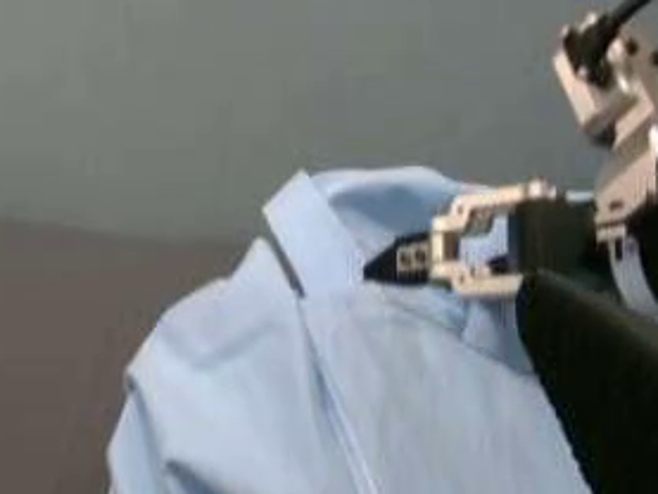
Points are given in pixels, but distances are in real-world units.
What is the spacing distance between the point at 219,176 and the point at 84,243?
0.150 m

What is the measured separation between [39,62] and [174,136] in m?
0.150

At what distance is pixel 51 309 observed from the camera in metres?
0.600

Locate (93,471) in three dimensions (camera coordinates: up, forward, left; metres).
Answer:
(-0.101, 0.442, 0.140)

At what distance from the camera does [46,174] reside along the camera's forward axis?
78.4 centimetres

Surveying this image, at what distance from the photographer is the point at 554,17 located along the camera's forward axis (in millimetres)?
770

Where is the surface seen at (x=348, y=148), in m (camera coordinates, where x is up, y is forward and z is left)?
(0.072, 0.793, -0.014)

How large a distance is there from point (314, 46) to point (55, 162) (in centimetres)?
28.1

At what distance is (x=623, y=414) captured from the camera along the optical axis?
11.5cm

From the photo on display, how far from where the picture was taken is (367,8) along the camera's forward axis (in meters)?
0.762

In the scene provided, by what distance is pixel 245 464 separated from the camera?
0.298 meters

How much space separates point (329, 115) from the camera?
0.785 m

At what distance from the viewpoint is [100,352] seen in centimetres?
55.5

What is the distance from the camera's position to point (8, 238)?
0.710 metres

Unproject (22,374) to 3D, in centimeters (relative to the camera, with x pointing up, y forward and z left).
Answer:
(-6.8, 51.7, 21.6)
